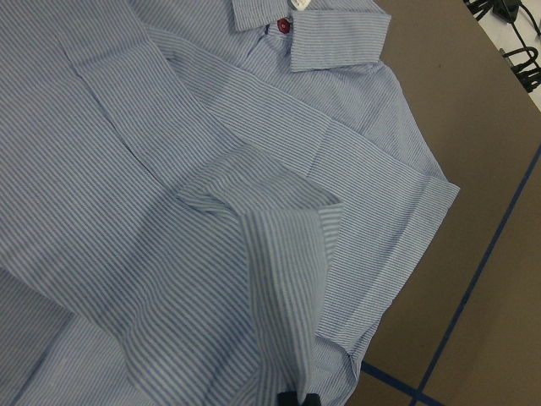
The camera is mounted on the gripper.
The depth of pixel (11, 129) is 9.4 inches.
In this image, the depth of pixel (455, 123) is roughly 17.8 inches.
The distance from the camera to pixel (435, 303) comes out to 18.5 inches.
